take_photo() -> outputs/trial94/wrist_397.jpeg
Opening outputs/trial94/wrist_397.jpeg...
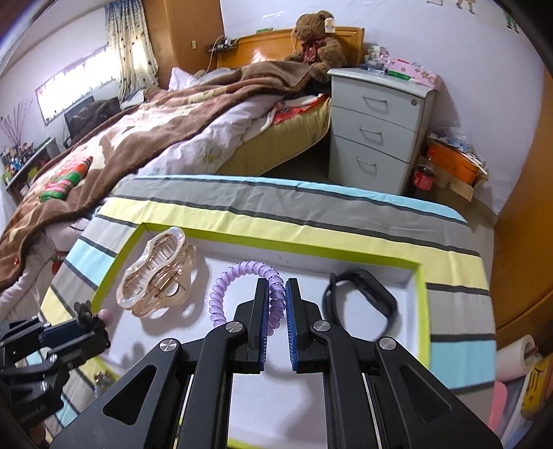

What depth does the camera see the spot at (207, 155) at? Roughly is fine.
approximately 53 cm
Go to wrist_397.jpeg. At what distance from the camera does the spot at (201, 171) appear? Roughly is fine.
approximately 53 cm
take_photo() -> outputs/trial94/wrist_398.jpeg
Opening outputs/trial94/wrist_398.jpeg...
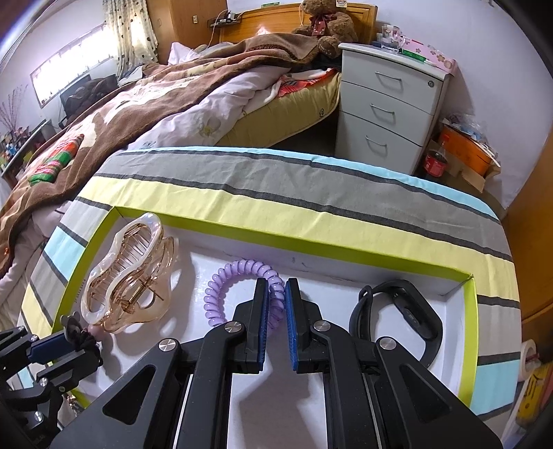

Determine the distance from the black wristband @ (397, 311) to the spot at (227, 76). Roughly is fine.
approximately 69 cm
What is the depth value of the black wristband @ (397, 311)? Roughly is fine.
approximately 11 cm
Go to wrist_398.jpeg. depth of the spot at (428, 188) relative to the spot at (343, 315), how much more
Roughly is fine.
approximately 6 cm
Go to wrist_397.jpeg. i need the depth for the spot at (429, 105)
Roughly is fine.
approximately 58 cm
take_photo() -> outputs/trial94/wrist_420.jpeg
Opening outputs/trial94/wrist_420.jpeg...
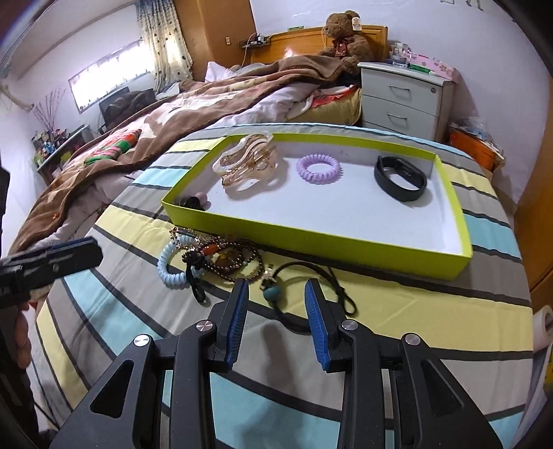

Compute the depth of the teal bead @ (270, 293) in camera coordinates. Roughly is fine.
approximately 14 cm
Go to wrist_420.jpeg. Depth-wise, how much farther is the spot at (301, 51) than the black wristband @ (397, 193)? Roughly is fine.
approximately 105 cm
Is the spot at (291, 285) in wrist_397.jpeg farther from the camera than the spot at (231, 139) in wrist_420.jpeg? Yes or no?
no
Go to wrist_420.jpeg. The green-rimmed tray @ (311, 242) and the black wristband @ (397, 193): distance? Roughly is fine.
approximately 11 cm
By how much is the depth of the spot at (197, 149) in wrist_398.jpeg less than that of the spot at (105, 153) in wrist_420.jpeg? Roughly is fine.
35 cm
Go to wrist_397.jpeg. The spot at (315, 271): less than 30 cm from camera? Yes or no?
yes
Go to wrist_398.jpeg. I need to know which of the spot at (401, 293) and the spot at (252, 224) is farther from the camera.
the spot at (252, 224)
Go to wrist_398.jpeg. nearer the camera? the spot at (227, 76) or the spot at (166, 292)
the spot at (166, 292)
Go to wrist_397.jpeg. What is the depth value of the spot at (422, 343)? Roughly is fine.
approximately 10 cm
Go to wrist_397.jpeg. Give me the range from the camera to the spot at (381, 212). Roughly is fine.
approximately 22 cm
